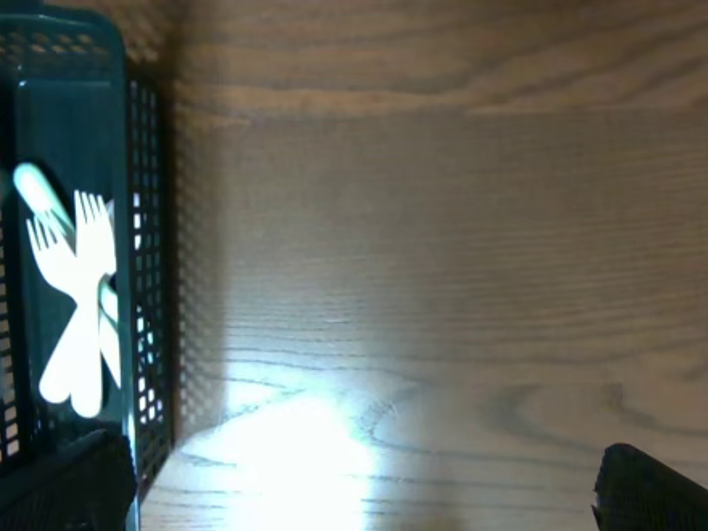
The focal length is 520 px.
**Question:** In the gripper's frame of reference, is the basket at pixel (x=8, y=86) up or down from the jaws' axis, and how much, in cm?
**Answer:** up by 5.1

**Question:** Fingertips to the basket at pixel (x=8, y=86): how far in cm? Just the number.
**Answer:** 36.8

